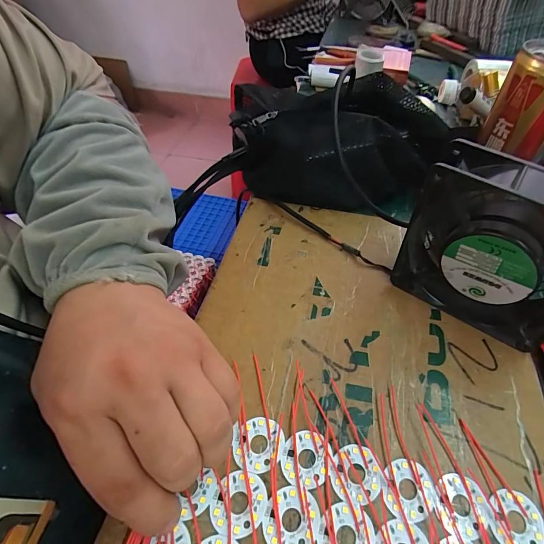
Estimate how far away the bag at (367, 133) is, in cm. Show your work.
Endpoints: (233, 147), (450, 129)
True size ≈ 23.5 cm
Size in pixels = √((450 − 233)² + (147 − 129)²) = 218 px
Focal length ≈ 330 px
Distance from the camera = focal length × true size / size in pixels = 330 × 23.5 / 218 = 35.6 cm
